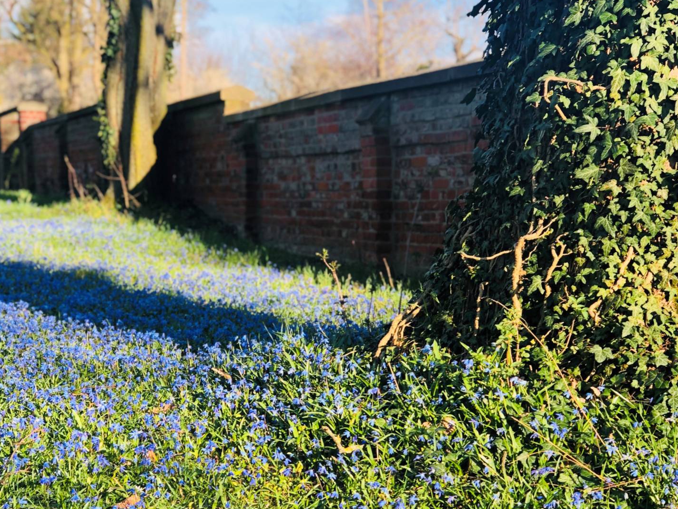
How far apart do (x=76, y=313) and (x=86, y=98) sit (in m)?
42.7

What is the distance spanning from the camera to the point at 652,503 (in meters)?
2.70

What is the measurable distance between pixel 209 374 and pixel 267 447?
33.2 inches

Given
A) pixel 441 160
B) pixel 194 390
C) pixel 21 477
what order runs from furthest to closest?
pixel 441 160, pixel 194 390, pixel 21 477

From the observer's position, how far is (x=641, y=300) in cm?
305

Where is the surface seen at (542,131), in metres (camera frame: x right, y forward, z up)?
(0.89, 3.22, 0.53)

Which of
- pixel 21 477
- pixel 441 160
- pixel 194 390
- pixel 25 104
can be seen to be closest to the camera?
pixel 21 477

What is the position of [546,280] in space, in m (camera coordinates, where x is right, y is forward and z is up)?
(0.90, 3.19, -0.11)

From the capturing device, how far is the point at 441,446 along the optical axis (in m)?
2.90

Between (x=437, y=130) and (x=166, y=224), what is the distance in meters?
5.19

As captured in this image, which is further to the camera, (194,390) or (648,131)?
(194,390)

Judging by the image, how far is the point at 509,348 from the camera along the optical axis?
3.16m

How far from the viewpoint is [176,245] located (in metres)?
9.52

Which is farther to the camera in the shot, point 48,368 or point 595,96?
point 48,368

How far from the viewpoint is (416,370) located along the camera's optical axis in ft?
11.2

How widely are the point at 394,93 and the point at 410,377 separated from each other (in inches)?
198

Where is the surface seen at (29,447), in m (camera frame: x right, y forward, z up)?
(-1.29, 3.05, -0.80)

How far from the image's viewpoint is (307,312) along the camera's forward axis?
5254mm

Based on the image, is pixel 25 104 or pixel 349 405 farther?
pixel 25 104

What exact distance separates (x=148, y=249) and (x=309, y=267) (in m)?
2.40

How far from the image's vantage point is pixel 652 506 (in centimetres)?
270

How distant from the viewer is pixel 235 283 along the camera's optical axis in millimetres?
6688

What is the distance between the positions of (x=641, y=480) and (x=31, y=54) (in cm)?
3557
